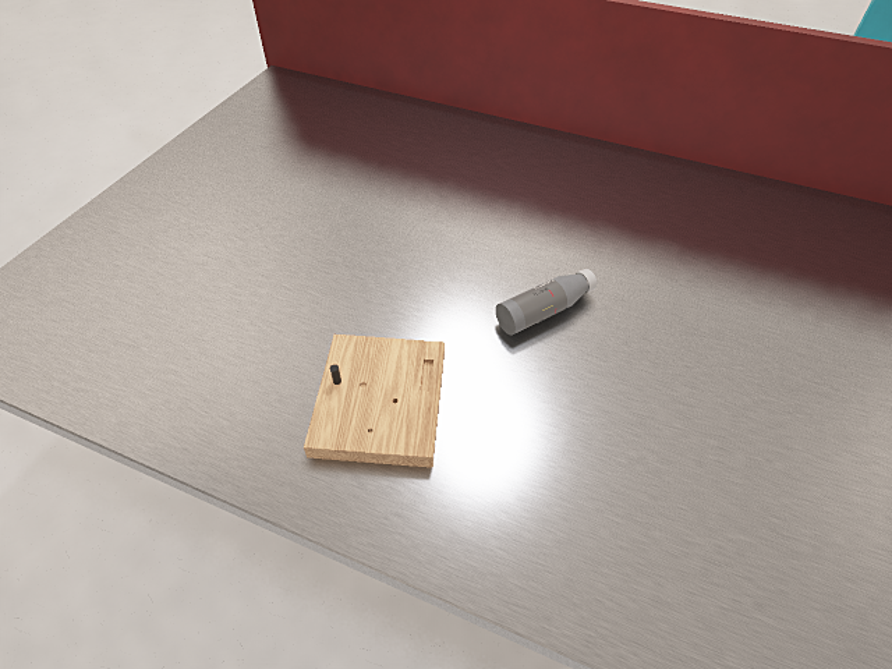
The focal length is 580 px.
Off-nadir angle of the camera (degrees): 40
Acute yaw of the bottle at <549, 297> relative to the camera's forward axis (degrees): 57
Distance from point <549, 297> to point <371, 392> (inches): 10
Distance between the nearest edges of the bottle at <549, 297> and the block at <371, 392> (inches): 3
